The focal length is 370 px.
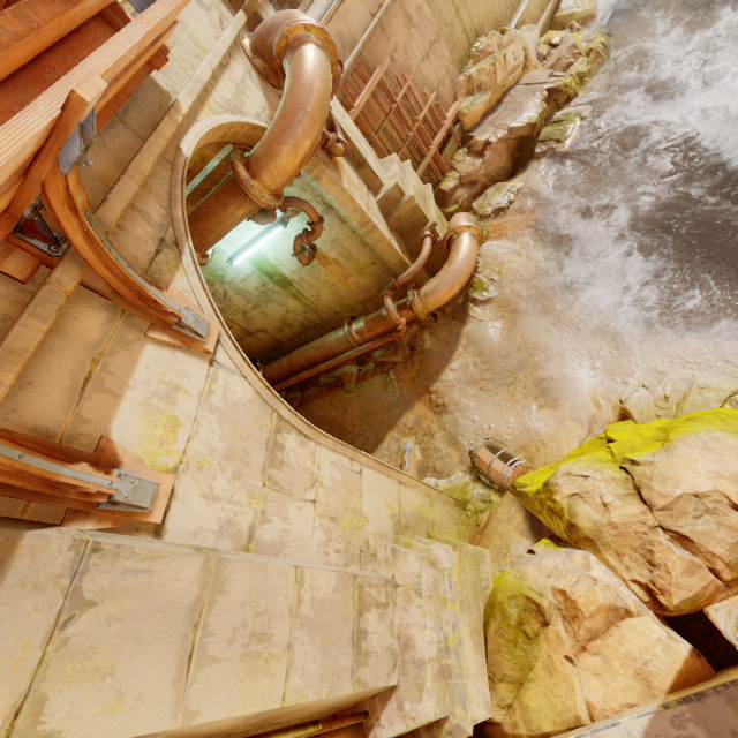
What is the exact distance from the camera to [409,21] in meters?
7.35

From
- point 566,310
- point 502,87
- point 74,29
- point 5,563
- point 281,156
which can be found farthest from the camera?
point 502,87

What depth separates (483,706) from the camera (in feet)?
9.73

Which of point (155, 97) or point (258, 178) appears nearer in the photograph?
point (155, 97)

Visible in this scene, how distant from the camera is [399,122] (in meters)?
7.69

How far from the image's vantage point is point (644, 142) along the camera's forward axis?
24.4 feet

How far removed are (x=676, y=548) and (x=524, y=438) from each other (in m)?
2.35

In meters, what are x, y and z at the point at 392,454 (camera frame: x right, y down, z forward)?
(0.45, 1.65, 7.07)

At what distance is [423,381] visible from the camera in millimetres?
7188

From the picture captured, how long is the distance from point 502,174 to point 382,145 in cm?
298

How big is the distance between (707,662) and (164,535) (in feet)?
13.3

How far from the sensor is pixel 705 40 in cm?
765

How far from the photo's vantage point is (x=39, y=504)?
1652 mm

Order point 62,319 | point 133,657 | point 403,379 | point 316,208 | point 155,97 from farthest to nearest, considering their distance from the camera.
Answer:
point 403,379
point 316,208
point 155,97
point 62,319
point 133,657

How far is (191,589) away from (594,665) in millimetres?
3180

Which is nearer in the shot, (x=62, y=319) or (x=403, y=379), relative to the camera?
(x=62, y=319)

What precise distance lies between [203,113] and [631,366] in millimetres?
6175

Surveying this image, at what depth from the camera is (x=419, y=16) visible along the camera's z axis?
7.47m

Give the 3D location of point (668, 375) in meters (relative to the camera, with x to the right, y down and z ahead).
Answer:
(3.96, 0.08, 4.88)

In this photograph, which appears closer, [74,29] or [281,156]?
[74,29]

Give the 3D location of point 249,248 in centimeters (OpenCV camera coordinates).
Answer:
(-206, -208, 636)

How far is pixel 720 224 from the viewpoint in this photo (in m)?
6.07

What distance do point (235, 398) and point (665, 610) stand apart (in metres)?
3.83
